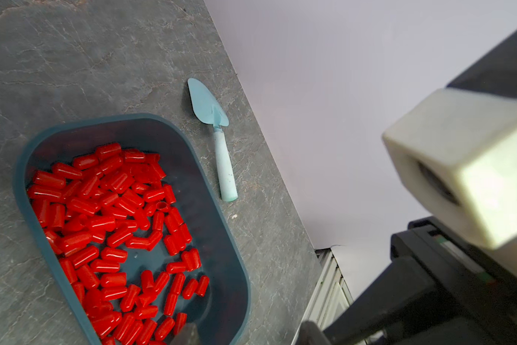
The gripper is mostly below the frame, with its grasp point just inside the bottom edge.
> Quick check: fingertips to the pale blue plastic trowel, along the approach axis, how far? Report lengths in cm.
32.2 centimeters
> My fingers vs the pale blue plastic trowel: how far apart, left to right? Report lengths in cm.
4.3 centimeters to the left
